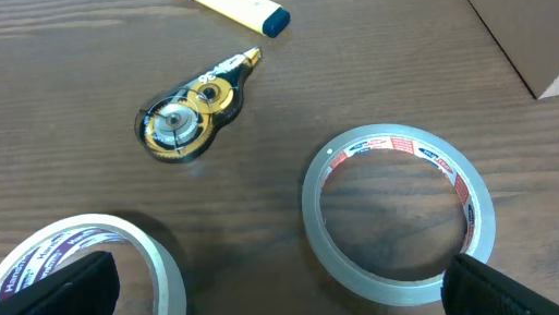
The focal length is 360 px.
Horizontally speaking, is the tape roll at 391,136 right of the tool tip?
Yes.

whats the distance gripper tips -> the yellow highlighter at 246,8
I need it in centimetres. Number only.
21.2

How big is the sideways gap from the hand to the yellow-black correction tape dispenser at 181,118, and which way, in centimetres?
left by 5.7

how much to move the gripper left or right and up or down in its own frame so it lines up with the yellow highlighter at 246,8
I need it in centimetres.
left by 2.2, then up by 4.9

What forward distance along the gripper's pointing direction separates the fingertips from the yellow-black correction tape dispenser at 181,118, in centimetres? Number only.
13.0

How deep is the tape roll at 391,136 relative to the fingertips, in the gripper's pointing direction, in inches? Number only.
4.4

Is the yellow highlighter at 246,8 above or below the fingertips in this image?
Above.

